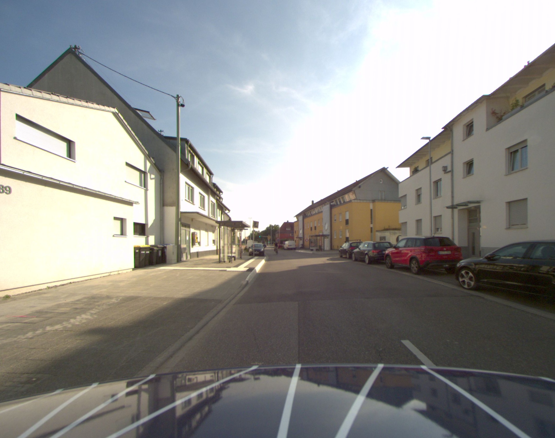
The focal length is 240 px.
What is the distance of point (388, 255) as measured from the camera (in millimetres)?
11645

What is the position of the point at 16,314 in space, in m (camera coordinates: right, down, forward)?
(-5.49, 2.06, 5.52)

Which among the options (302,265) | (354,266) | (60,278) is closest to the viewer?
(60,278)

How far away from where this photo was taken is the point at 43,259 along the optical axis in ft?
24.4

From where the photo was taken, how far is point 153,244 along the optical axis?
47.8ft

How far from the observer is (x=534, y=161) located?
1007cm

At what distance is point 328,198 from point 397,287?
147 feet

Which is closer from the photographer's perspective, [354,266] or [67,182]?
[67,182]

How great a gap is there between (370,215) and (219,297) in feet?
109

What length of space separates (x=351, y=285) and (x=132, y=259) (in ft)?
31.6

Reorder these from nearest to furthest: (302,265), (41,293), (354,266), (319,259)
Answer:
1. (41,293)
2. (354,266)
3. (302,265)
4. (319,259)

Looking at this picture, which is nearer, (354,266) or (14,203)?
(14,203)

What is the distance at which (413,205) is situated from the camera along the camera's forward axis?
2178cm

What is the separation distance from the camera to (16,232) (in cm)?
683

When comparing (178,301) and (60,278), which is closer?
(178,301)

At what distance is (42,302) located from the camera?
646 cm

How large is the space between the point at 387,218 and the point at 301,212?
3297 cm

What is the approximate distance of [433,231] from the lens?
1809cm

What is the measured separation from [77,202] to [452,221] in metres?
19.8

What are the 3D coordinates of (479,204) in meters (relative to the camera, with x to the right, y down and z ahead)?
(11.80, -0.87, 13.26)

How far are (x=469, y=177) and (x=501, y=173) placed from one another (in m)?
2.44

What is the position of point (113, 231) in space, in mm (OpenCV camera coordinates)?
(-6621, 584, 10636)

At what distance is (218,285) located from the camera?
28.6ft
